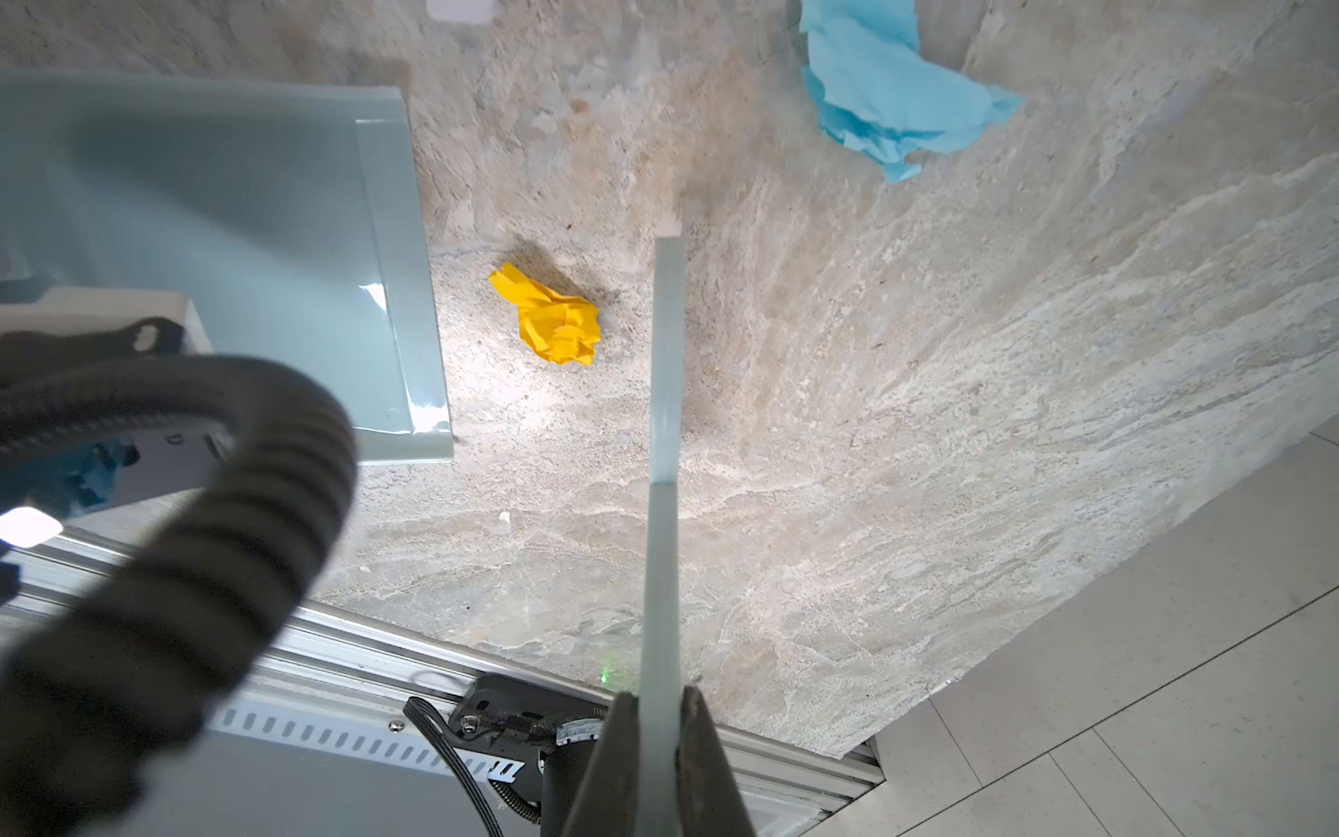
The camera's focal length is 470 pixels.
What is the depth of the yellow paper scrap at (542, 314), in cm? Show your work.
Real span ≈ 2.3 cm
Edge pixels: (528, 345), (554, 291)
Span in pixels = √((554 - 528)² + (345 - 291)²) = 60 px
Depth = focal length · real span / span in pixels = 470 · 2.3 / 60 = 18.0 cm
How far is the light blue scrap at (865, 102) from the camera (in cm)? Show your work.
Real span ≈ 4.2 cm
Edge pixels: (833, 139), (920, 43)
Span in pixels = √((920 - 833)² + (139 - 43)²) = 130 px
Depth = focal length · real span / span in pixels = 470 · 4.2 / 130 = 15.2 cm
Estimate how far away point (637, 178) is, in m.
0.173
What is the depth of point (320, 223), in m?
0.168
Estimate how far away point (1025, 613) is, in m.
0.346
